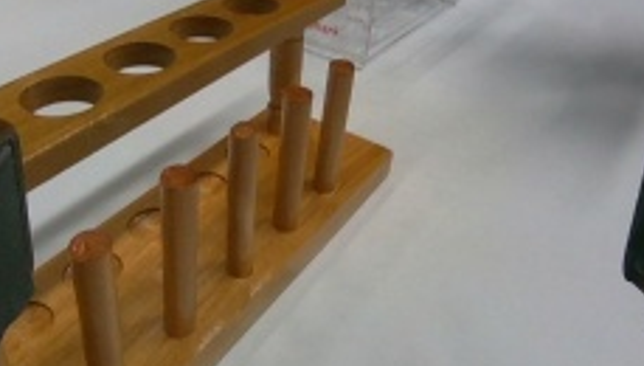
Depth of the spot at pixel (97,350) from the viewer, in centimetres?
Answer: 15.2
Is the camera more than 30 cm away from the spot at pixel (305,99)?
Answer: No.
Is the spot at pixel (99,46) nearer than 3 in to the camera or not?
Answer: No.
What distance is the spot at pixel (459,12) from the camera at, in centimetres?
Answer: 46.9
